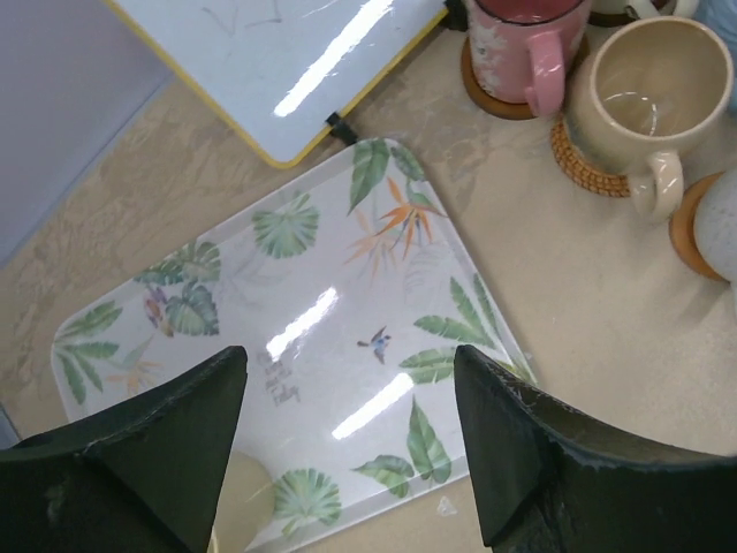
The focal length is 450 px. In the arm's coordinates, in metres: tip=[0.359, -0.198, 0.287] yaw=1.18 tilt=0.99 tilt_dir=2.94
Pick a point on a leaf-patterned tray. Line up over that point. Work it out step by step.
Leaf-patterned tray: pixel (346, 288)
Where the gripper would land: (440, 345)
Gap right in the picture ≈ -0.087 m
Gap up in the picture ≈ 0.053 m
Picture right, in the arm's axes = (cos(yaw), sin(yaw)) = (cos(1.18), sin(1.18)) = (0.381, 0.925)
Picture up, in the arm's axes = (-sin(yaw), cos(yaw)) = (-0.925, 0.381)
Move = gap right · picture right + gap up · picture up = -0.087 · (0.381, 0.925) + 0.053 · (-0.925, 0.381) = (-0.082, -0.060) m
Goal = tip + move = (0.359, -0.198) + (-0.082, -0.060) = (0.277, -0.258) m
Length of the move = √((-0.082)² + (-0.060)²) = 0.102 m
Already lined up (within 0.02 m)? 0.102 ≥ 0.02, so no
